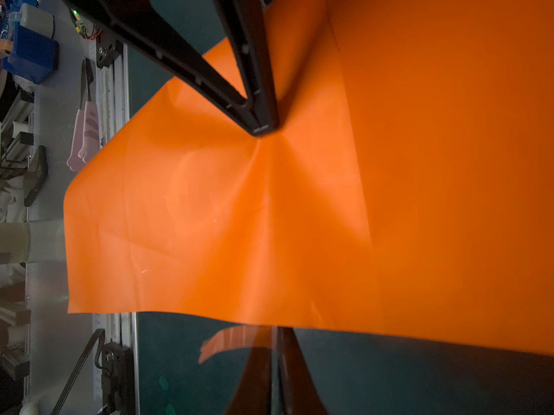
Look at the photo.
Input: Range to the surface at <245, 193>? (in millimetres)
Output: 106mm
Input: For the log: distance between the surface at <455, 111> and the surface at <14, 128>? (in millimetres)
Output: 956mm
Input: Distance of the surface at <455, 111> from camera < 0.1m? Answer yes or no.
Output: yes
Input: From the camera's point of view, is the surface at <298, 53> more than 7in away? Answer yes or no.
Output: no
